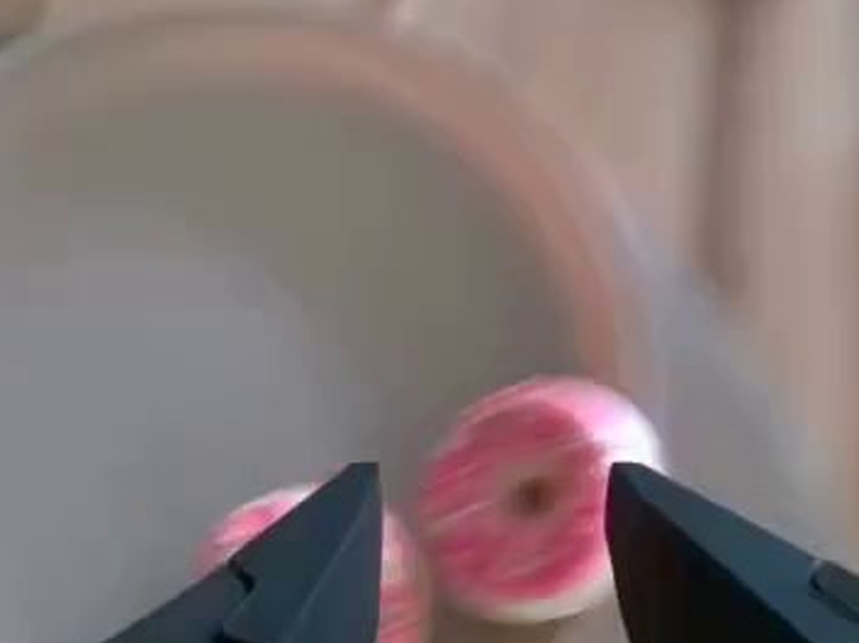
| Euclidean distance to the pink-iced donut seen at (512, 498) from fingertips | 52 millimeters. |
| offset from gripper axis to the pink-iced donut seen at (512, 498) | Right by 6 millimeters and down by 27 millimeters. |
